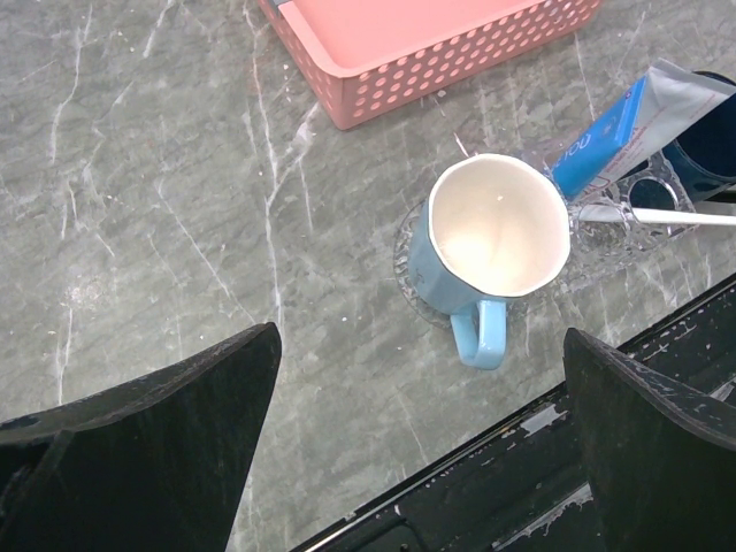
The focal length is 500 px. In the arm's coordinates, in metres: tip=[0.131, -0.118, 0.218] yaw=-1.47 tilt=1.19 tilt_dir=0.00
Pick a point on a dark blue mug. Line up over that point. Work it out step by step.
Dark blue mug: at (717, 152)
Where the gripper would land: (357, 388)
Error right in the picture ~ 0.277 m
Error up in the picture ~ 0.193 m
Picture right, in the arm's axes = (cos(yaw), sin(yaw)) = (cos(-1.47), sin(-1.47)) = (0.101, -0.995)
Picture up, in the arm's axes = (-sin(yaw), cos(yaw)) = (0.995, 0.101)
Move = error right * picture right + error up * picture up = 0.277 * (0.101, -0.995) + 0.193 * (0.995, 0.101) = (0.220, -0.256) m
New position = tip + move = (0.131, -0.118) + (0.220, -0.256) = (0.351, -0.374) m
Distance to move = sqrt(0.220**2 + (-0.256)**2) = 0.338 m
Lined up before the move (within 0.02 m)? 0.338 >= 0.02, so no
